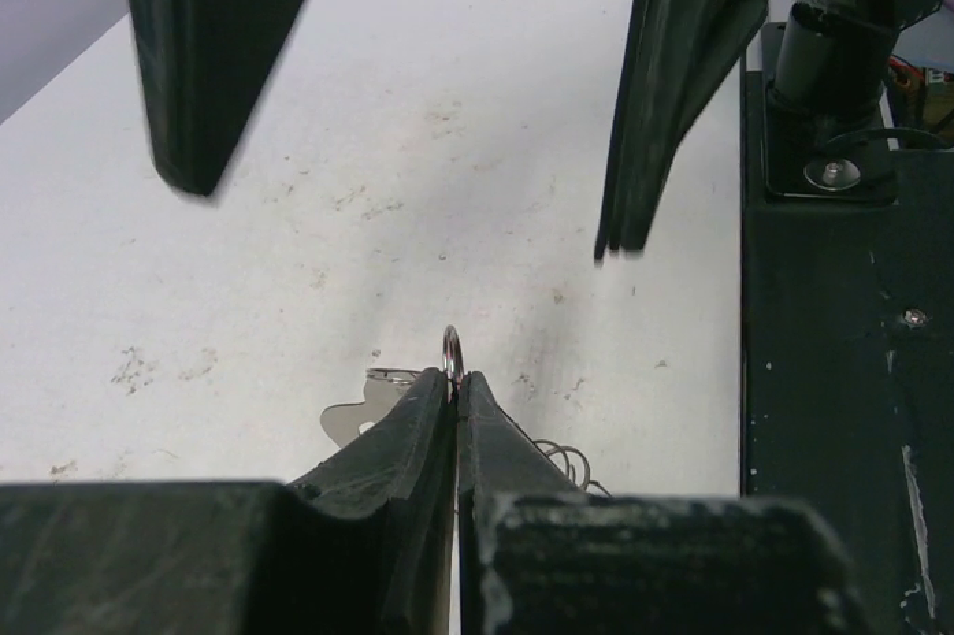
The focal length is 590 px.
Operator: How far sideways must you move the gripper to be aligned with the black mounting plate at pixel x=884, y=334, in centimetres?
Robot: Compared with the fingertips, the black mounting plate at pixel x=884, y=334 sits off to the side by 20.7 centimetres right.
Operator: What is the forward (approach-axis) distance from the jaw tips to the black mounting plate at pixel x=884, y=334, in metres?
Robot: The approach depth from the fingertips to the black mounting plate at pixel x=884, y=334 is about 0.097 metres.
